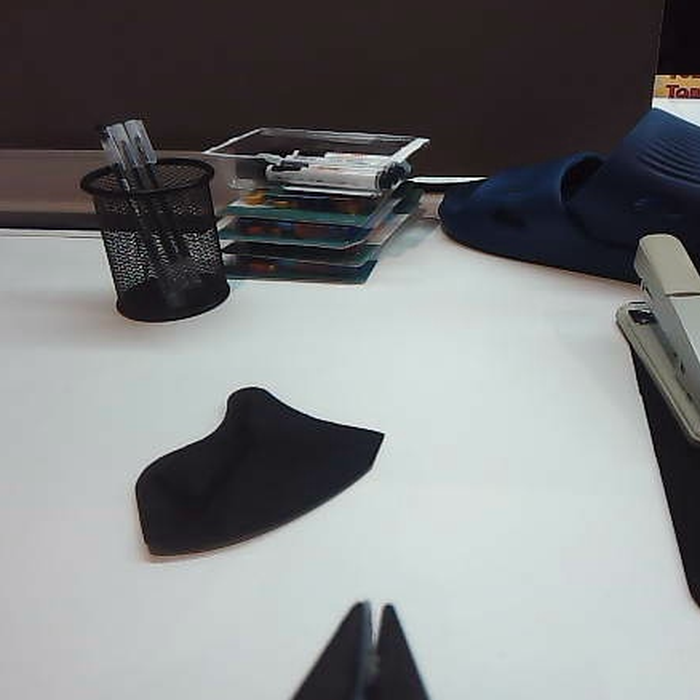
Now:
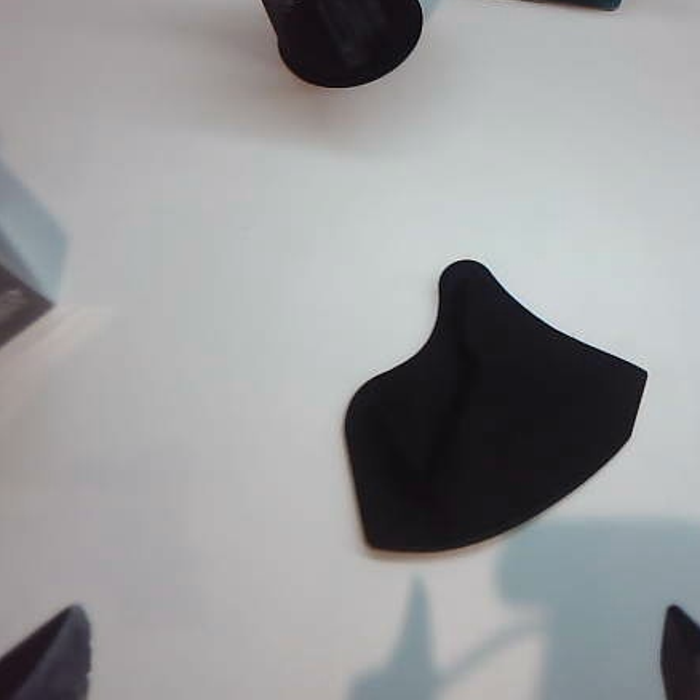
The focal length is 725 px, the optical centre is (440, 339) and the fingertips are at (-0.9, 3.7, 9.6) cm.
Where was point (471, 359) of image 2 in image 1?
[250, 434]
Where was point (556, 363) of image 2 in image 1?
[318, 434]
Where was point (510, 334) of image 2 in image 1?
[283, 421]
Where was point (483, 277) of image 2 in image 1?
[262, 394]
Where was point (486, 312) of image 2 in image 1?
[264, 411]
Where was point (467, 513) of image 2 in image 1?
[233, 520]
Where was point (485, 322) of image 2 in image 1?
[262, 415]
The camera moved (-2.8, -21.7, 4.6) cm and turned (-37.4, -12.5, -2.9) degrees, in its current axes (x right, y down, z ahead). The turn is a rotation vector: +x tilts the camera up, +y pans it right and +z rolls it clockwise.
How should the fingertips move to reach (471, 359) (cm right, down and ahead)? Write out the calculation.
In image 1: (250, 434)
Lens distortion: small
Corrected for the turn = (250, 434) rotated by (37.4, 12.5, 2.9) degrees = (411, -82)
Disparity in y = -82 - 359 = -441 px
Pixels from centre = -82 - 339 = -421 px
Depth = (focal length * move down - pixels from centre * move ahead) / disparity = (725 * (-21.7) - (-421) * 4.6) / (-441) = (-15732.5 - (-1936.6)) / (-441) = -13795.9 / (-441) = 31.3 cm
Right of the camera = (x - centre x) * depth / focal length = (471 - 440) * 31.3 / 725 = 1.3 cm
Down from the camera = (y - centre y) * depth / focal length = (359 - 339) * 31.3 / 725 = 0.9 cm
From the fingertips = (right, down, depth) - fingertips = (1.3, 0.9, 31.3) - (-0.9, 3.7, 9.6) = (2.2, -2.8, 21.7) cm
Would closing now pinch that exact spot? no
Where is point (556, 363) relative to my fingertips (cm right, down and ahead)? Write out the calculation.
In image 1: (318, 434)
Lens distortion: small
Corrected for the turn = (318, 434) rotated by (37.4, 12.5, 2.9) degrees = (486, -81)
Disparity in y = -81 - 363 = -444 px
Pixels from centre = -81 - 339 = -420 px
Depth = (focal length * move down - pixels from centre * move ahead) / disparity = (725 * (-21.7) - (-420) * 4.6) / (-444) = (-15732.5 - (-1932)) / (-444) = -13800.5 / (-444) = 31.1 cm
Right of the camera = (x - centre x) * depth / focal length = (556 - 440) * 31.1 / 725 = 5.0 cm
Down from the camera = (y - centre y) * depth / focal length = (363 - 339) * 31.1 / 725 = 1.0 cm
From the fingertips = (right, down, depth) - fingertips = (5.0, 1.0, 31.1) - (-0.9, 3.7, 9.6) = (5.9, -2.7, 21.5) cm
Would closing now pinch that exact spot? no
